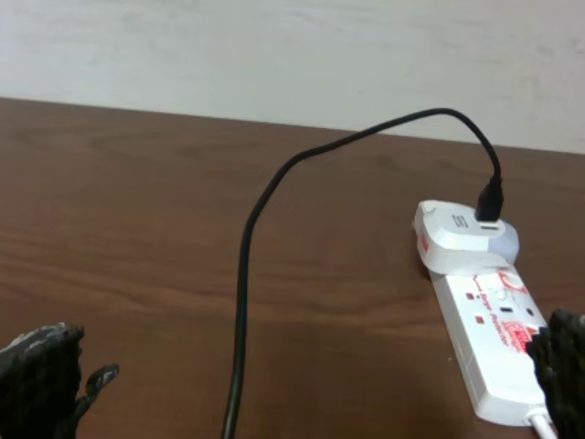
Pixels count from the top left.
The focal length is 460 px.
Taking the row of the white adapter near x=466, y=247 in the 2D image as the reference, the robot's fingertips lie below it.
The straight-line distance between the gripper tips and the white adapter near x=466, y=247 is 10 inches.
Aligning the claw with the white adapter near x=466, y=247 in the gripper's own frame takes 5 inches to the right and 4 inches down.
